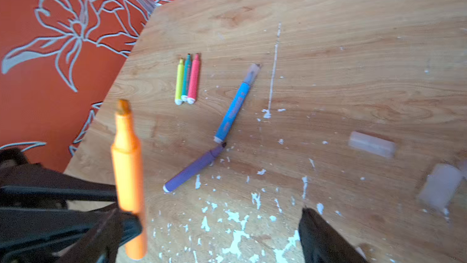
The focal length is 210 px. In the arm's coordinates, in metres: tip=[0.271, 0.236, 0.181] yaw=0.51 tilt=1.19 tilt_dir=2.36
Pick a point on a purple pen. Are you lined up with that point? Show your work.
Purple pen: pixel (194, 168)
Spot straight below the gripper: (305, 243)
Offset right in the picture ≈ -0.137 m
Offset up in the picture ≈ 0.096 m
Picture right, in the arm's axes = (cos(yaw), sin(yaw)) = (cos(0.51), sin(0.51)) = (0.873, 0.488)
Picture up, in the arm's axes = (-sin(yaw), cos(yaw)) = (-0.488, 0.873)
Move = offset right × picture right + offset up × picture up = -0.137 × (0.873, 0.488) + 0.096 × (-0.488, 0.873) = (-0.166, 0.017) m
Target = tip + move = (0.271, 0.236) + (-0.166, 0.017) = (0.105, 0.253) m
Length of the move = √((-0.166)² + 0.017²) = 0.167 m
Lined up (within 0.02 m)? 0.167 ≥ 0.02, so no
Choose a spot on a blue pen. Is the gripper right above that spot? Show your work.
Blue pen: pixel (253, 70)
Spot straight below the gripper: (305, 243)
Offset right in the picture ≈ -0.020 m
Offset up in the picture ≈ 0.224 m
Picture right, in the arm's axes = (cos(yaw), sin(yaw)) = (cos(0.51), sin(0.51)) = (0.873, 0.488)
Picture up, in the arm's axes = (-sin(yaw), cos(yaw)) = (-0.488, 0.873)
Move = offset right × picture right + offset up × picture up = -0.020 × (0.873, 0.488) + 0.224 × (-0.488, 0.873) = (-0.127, 0.186) m
Target = tip + move = (0.271, 0.236) + (-0.127, 0.186) = (0.144, 0.422) m
Length of the move = √((-0.127)² + 0.186²) = 0.225 m
Lined up (within 0.02 m)? 0.225 ≥ 0.02, so no
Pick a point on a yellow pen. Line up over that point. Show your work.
Yellow pen: pixel (181, 64)
Spot straight below the gripper: (305, 243)
Offset right in the picture ≈ -0.181 m
Offset up in the picture ≈ 0.330 m
Picture right, in the arm's axes = (cos(yaw), sin(yaw)) = (cos(0.51), sin(0.51)) = (0.873, 0.488)
Picture up, in the arm's axes = (-sin(yaw), cos(yaw)) = (-0.488, 0.873)
Move = offset right × picture right + offset up × picture up = -0.181 × (0.873, 0.488) + 0.330 × (-0.488, 0.873) = (-0.319, 0.200) m
Target = tip + move = (0.271, 0.236) + (-0.319, 0.200) = (-0.048, 0.436) m
Length of the move = √((-0.319)² + 0.200²) = 0.377 m
Lined up to begin with (within 0.02 m)? 0.377 ≥ 0.02, so no
